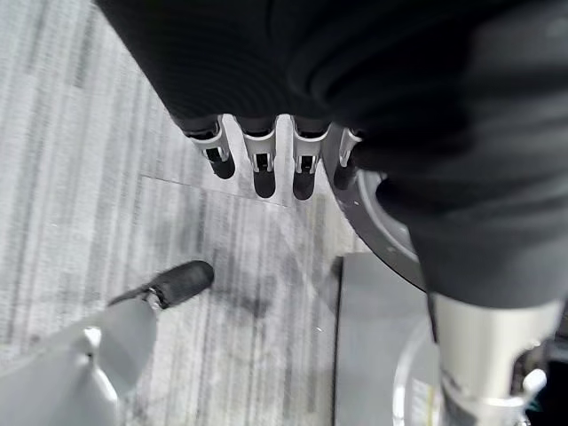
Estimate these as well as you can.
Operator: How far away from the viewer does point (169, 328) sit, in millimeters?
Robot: 499 mm.
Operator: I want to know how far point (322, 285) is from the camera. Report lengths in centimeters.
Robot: 61.0 cm.
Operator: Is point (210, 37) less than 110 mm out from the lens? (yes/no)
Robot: Yes.
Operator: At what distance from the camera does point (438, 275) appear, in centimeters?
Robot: 6.6 cm.
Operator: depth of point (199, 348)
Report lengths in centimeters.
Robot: 51.8 cm.
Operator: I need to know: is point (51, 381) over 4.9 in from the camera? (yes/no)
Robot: Yes.
